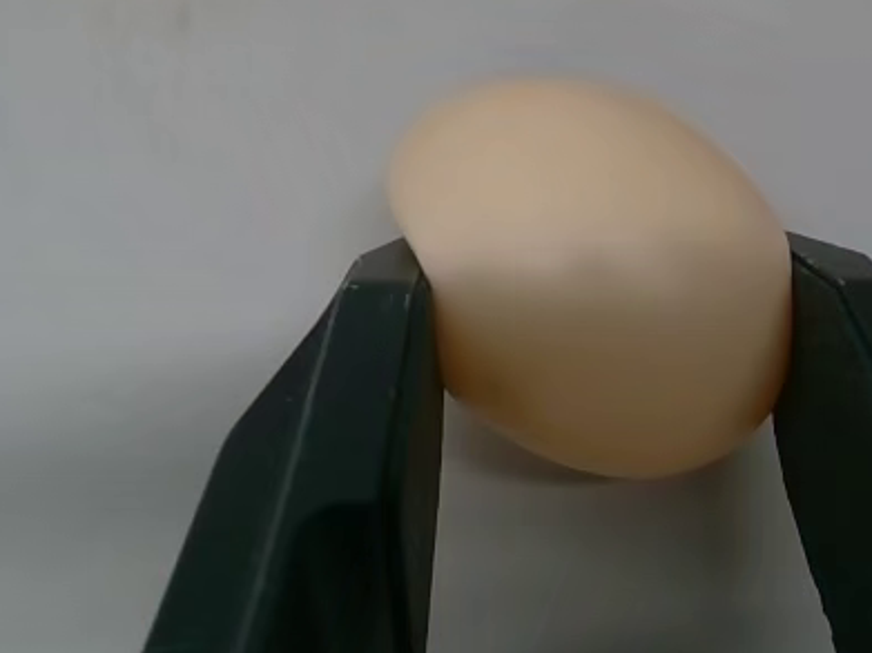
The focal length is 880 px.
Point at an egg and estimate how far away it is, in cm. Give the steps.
Location: (594, 275)
Edges: (439, 323), (777, 218)
Span in the image = √((777 − 439)² + (323 − 218)²) = 354 px
Actual span ≈ 3.5 cm
Distance from the camera = focal length × actual span / span in the image = 880 × 3.5 / 354 = 8.7 cm
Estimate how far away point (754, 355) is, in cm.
8.3
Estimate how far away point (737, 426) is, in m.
0.085
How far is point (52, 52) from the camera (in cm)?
12.0
